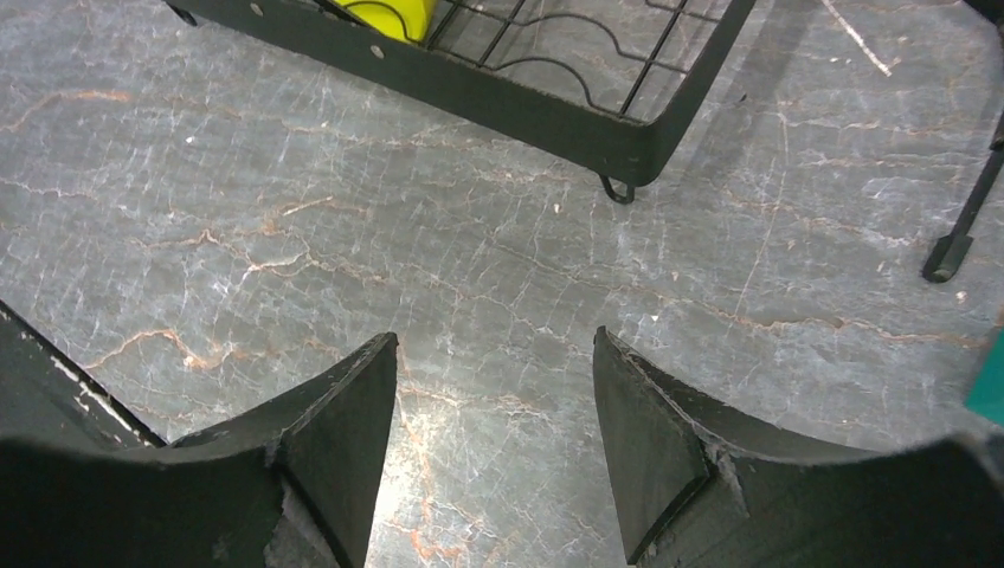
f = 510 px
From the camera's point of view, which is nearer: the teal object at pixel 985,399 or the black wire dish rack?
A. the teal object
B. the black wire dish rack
A
